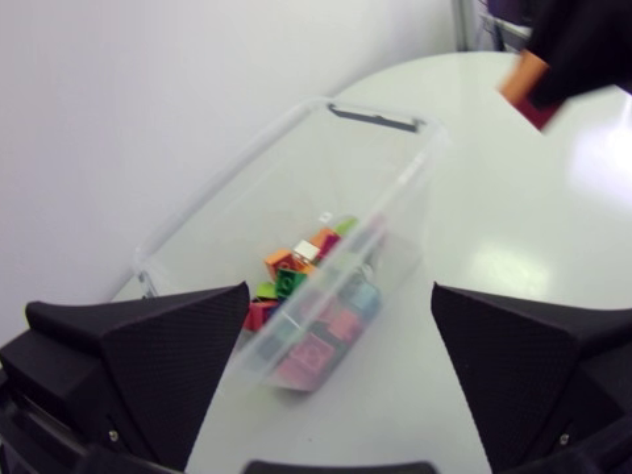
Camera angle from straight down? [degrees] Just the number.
43
